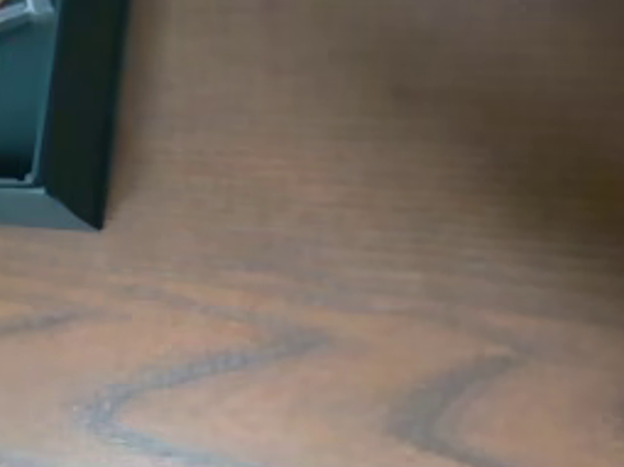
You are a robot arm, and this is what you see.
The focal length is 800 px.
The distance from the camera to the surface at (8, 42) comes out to 0.379 meters.
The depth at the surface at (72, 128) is 0.317 meters.
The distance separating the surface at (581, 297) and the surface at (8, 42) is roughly 0.288 meters.
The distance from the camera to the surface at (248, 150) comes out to 0.369 meters.
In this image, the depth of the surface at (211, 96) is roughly 0.375 meters.
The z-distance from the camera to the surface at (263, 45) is 0.381 meters.
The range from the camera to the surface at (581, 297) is 0.354 meters.
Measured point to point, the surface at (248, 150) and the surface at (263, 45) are 0.052 meters apart.
